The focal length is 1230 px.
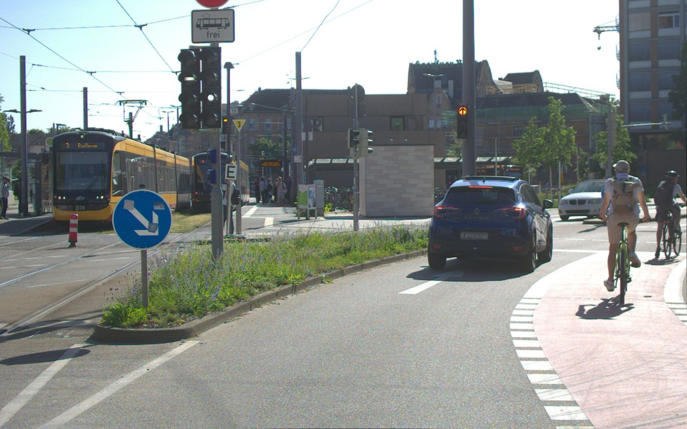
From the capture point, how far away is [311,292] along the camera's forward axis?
16.5 metres

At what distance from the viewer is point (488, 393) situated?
9.07 m

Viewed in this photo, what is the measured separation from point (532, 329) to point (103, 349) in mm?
4525

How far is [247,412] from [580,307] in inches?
309

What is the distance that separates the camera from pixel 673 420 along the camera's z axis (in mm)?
8252

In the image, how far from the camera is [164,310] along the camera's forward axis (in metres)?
12.7

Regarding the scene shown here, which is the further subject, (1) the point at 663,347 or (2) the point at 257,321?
(2) the point at 257,321

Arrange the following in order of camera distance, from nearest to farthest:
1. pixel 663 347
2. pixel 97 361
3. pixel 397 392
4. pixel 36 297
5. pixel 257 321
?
1. pixel 397 392
2. pixel 97 361
3. pixel 663 347
4. pixel 257 321
5. pixel 36 297

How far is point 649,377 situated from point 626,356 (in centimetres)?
114

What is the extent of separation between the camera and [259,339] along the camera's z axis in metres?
11.9

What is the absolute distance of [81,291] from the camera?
1748cm

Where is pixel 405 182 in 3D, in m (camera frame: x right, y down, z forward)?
(2.55, -1.08, 48.22)

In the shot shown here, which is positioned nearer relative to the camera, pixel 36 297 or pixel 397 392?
pixel 397 392

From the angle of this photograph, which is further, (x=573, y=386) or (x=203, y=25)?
(x=203, y=25)

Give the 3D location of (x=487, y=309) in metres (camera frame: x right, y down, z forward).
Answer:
(1.76, 1.19, 14.83)

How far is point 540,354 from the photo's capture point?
1101 centimetres

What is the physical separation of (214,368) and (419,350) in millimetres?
2116

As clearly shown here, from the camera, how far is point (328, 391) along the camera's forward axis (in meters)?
9.15

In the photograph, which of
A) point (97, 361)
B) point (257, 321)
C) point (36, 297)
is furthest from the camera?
point (36, 297)

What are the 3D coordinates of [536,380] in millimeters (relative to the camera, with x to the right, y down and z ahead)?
(1543, 1338, 9664)

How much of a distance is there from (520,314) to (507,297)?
1.99m

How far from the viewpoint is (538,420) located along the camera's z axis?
8.14m

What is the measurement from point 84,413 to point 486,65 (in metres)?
22.8
